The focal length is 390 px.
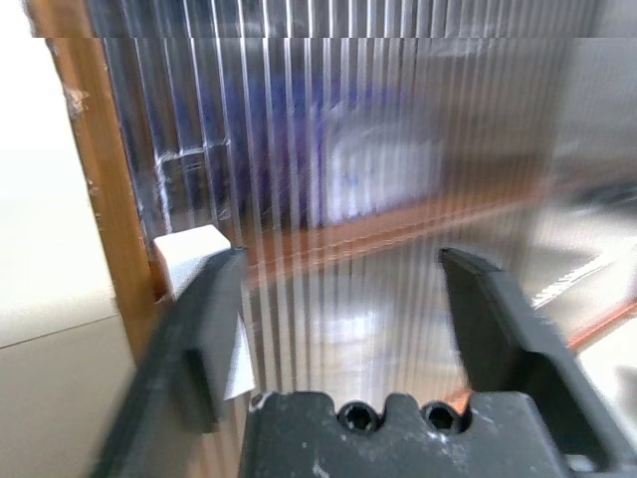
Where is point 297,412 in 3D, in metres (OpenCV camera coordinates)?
(-0.004, 0.027, 0.062)

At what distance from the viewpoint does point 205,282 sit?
89 millimetres

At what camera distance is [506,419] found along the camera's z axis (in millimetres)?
60

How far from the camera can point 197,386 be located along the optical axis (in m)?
0.079

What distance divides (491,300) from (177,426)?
68 mm

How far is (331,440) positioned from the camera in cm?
5.8

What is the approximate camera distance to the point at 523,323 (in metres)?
0.076

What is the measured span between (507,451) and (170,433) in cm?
5.6

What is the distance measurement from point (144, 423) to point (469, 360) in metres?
0.072

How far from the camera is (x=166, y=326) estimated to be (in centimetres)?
7.7

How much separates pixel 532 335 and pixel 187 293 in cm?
7.1

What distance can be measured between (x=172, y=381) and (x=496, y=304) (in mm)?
67

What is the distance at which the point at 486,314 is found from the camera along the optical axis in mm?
85

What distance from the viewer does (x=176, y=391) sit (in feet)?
0.236

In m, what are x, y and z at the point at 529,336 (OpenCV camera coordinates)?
(0.040, 0.018, 0.074)

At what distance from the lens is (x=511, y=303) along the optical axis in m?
0.082

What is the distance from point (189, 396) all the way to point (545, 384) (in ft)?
0.221

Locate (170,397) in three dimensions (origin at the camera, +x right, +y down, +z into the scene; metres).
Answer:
(-0.027, 0.028, 0.070)
